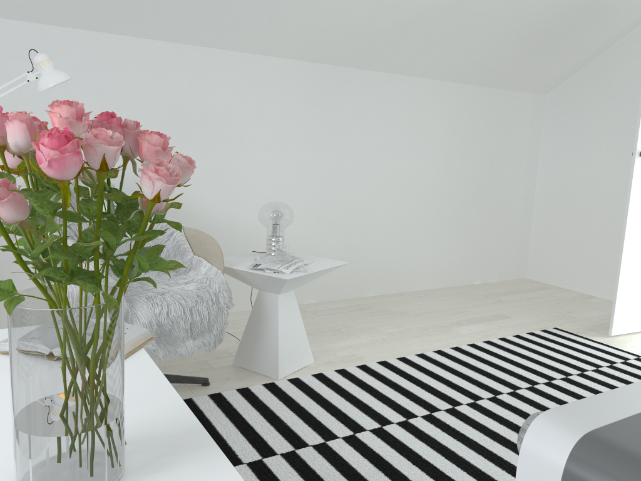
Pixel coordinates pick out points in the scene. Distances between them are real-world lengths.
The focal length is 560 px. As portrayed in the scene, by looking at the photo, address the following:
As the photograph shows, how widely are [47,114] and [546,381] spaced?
2.85 m

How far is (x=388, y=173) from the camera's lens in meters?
4.07

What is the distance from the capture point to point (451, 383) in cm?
262

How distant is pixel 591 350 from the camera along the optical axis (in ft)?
10.4

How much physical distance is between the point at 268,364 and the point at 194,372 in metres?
0.35

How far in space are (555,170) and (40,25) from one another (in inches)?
157

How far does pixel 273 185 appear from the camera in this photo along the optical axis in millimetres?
3607

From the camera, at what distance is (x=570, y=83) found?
4608 millimetres

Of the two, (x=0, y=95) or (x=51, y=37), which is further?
(x=51, y=37)

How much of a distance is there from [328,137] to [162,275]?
1757mm

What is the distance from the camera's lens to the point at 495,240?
188 inches

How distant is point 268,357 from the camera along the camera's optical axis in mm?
2614

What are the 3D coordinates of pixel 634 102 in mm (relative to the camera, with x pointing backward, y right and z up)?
(-4164, 2355, 1035)

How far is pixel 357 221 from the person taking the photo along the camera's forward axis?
3997mm

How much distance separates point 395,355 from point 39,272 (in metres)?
2.39

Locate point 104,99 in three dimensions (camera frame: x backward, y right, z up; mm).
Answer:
(-3004, -1167, 760)

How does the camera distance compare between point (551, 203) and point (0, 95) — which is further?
point (551, 203)

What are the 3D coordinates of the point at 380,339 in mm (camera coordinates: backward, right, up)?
(-3212, 346, -571)

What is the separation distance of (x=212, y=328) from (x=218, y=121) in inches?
59.4

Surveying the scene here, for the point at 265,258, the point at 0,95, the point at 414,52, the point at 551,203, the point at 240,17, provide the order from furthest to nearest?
the point at 551,203 > the point at 414,52 > the point at 240,17 > the point at 265,258 > the point at 0,95

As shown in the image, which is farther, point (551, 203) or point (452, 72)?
point (551, 203)

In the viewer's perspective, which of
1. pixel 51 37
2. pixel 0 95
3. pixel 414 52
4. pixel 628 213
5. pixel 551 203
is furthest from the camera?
pixel 551 203

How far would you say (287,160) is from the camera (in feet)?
11.9
